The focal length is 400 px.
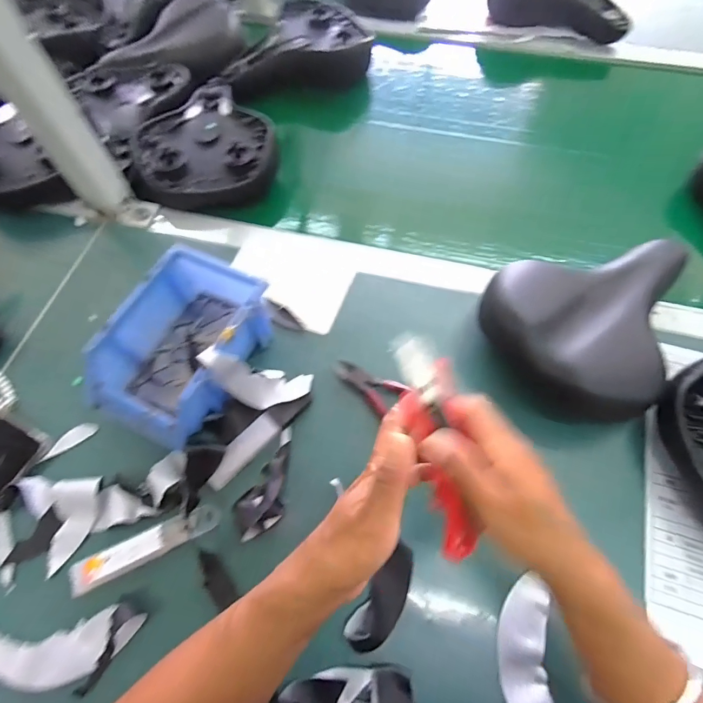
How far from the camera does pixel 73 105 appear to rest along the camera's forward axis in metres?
0.438

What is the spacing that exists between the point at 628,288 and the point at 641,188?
87.7 cm

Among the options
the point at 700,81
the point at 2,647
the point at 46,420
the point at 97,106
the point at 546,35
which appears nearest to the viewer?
the point at 2,647

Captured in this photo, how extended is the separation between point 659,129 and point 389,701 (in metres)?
1.253

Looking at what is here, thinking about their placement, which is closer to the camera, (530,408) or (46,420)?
(530,408)

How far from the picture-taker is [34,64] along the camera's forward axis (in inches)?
15.55

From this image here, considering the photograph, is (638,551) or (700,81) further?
(700,81)

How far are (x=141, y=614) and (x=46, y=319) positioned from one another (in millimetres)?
361

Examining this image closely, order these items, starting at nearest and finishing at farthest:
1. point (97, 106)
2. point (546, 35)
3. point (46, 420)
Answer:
point (46, 420), point (97, 106), point (546, 35)

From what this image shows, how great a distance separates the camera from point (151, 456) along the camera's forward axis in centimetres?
42.7

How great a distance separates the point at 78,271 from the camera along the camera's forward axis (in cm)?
51.6

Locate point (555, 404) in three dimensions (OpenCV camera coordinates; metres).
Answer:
(0.193, 0.050, 0.380)

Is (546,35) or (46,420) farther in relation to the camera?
(546,35)

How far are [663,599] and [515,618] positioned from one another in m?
0.133

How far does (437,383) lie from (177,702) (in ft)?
0.815

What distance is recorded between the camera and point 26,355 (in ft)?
1.541

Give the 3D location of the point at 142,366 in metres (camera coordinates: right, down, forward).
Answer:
(-0.230, 0.017, 0.441)

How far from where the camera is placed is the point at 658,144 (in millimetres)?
975

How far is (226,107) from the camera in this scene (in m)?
0.589

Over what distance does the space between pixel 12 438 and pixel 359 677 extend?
39.2 centimetres

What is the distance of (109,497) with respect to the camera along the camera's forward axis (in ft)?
1.235

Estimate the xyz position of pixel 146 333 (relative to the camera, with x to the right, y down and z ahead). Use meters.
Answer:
(-0.221, -0.019, 0.431)

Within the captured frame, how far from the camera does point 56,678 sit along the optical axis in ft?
1.058
